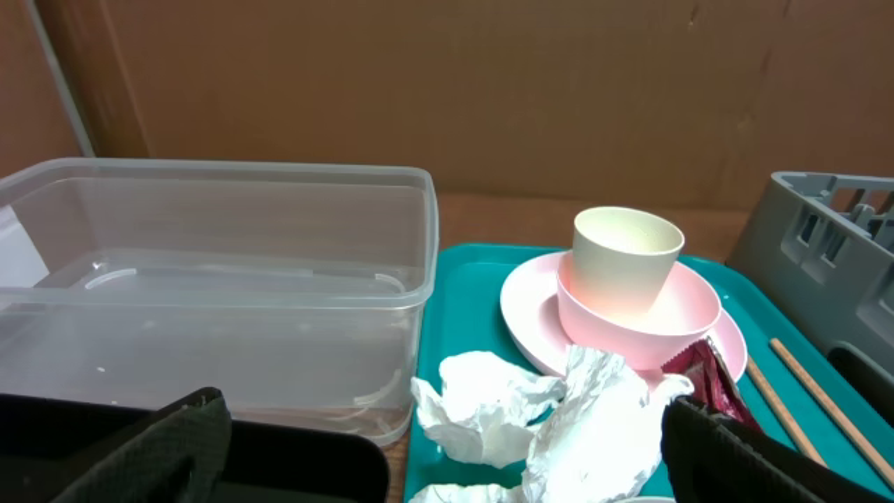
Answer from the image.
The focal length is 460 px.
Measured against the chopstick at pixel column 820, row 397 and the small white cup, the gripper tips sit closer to the small white cup.
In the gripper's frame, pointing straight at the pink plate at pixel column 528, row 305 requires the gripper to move down.
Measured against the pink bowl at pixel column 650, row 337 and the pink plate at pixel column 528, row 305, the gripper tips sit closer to the pink bowl.
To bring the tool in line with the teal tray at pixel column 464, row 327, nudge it right.
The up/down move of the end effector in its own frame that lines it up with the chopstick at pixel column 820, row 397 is 15.9 cm down.
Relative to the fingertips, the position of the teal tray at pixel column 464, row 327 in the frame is higher.
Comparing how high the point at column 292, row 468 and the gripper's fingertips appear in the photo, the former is lower.
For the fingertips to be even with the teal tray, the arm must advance 23.5 cm.
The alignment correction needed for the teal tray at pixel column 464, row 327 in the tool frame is 1.3 cm right and 14.5 cm down.
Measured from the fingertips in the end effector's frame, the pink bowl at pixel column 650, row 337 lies 13.3 cm right, 10.8 cm down and 17.2 cm forward.
